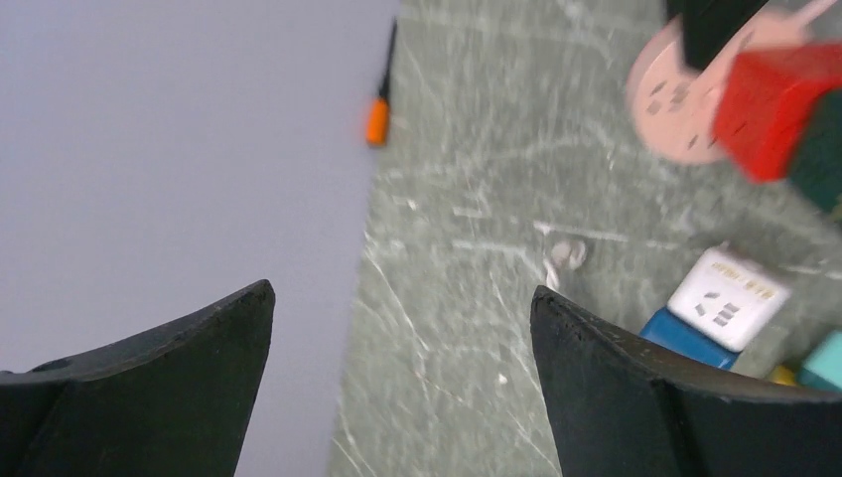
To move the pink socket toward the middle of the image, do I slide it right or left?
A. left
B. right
A.
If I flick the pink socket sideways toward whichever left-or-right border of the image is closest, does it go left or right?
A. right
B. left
A.
